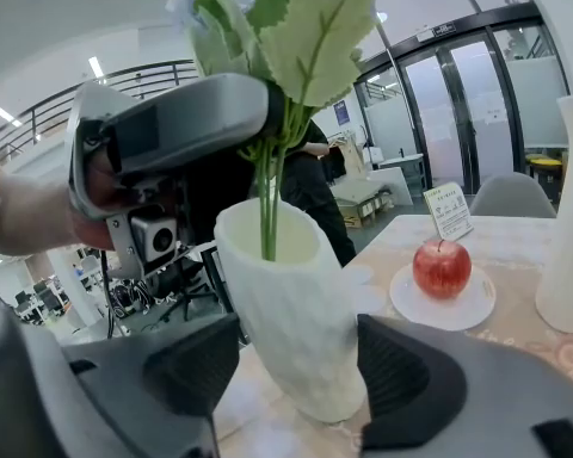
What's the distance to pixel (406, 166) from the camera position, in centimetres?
Roughly 265.8 cm from the viewpoint.
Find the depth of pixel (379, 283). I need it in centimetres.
Close to 28.5 cm.
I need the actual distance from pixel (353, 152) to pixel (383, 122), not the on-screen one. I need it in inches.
About 35.4 in apart.
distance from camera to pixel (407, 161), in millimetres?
About 2540 mm from the camera.
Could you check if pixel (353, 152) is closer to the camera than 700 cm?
yes
